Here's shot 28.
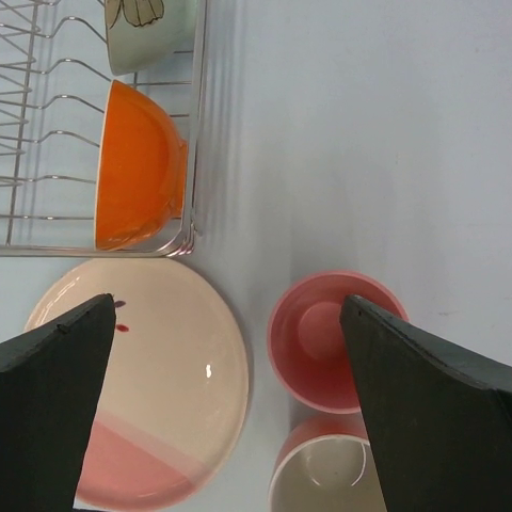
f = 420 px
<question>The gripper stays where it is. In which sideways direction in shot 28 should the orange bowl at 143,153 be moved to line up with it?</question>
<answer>right</answer>
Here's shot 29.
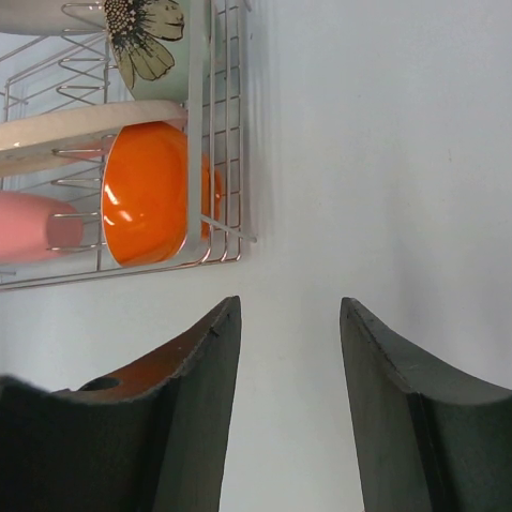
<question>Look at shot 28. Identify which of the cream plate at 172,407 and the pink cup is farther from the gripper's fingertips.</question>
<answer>the cream plate</answer>
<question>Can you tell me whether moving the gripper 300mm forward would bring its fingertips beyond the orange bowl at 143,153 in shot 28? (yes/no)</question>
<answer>yes</answer>
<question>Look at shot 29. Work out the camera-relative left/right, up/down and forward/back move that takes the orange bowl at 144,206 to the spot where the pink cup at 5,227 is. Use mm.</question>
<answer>left: 177mm; down: 2mm; forward: 134mm</answer>
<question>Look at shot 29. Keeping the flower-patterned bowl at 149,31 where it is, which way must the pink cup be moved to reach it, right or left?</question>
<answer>right</answer>
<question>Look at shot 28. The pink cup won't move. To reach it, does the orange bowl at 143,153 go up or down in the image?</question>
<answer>down</answer>
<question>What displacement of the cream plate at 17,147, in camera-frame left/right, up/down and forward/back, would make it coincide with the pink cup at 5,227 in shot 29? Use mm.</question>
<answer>left: 120mm; down: 29mm; forward: 165mm</answer>
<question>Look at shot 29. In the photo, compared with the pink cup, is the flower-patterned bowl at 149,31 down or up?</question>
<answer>up</answer>
